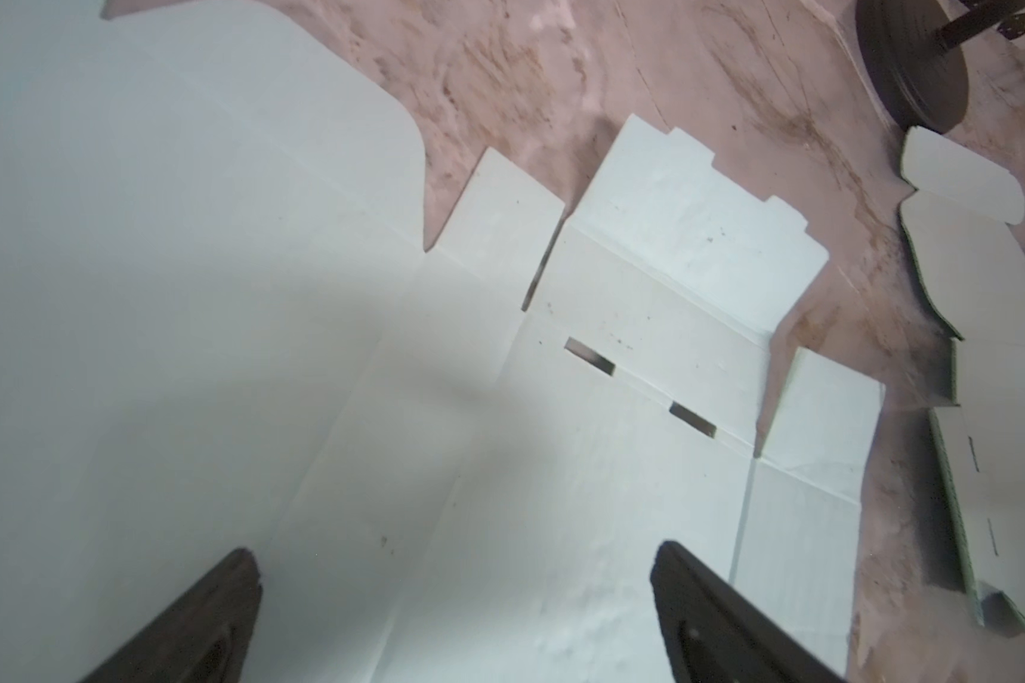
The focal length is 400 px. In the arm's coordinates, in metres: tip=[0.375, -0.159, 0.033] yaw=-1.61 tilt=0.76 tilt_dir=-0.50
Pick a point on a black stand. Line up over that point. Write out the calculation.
Black stand: at (908, 35)
Spot straight below the gripper: (416, 548)
Gap right in the image ≈ 0.339 m
Gap up in the image ≈ 0.277 m
Image right, in the arm's axes = (cos(yaw), sin(yaw)) = (cos(-1.61), sin(-1.61)) = (-0.039, -0.999)
Image up, in the arm's axes = (-sin(yaw), cos(yaw)) = (0.999, -0.039)
Move = gap right * image right + gap up * image up = 0.339 * (-0.039, -0.999) + 0.277 * (0.999, -0.039) = (0.264, -0.349) m
Goal = tip + move = (0.375, -0.159) + (0.264, -0.349) = (0.639, -0.508) m
Length of the move = sqrt(0.264^2 + (-0.349)^2) = 0.438 m
Lined up to begin with (within 0.02 m)? 0.438 >= 0.02, so no
